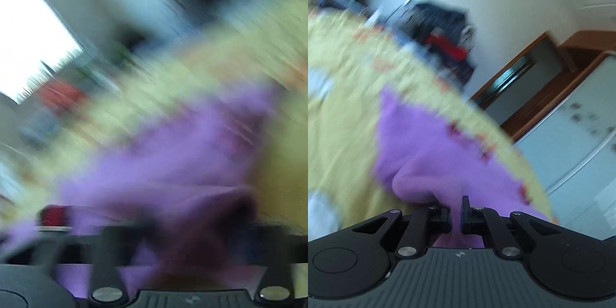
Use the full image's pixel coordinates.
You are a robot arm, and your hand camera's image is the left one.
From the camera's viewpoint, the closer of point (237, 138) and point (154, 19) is point (237, 138).
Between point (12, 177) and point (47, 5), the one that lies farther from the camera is point (47, 5).
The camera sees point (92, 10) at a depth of 306 cm.
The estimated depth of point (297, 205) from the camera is 19 cm.
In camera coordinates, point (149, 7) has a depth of 286 cm.
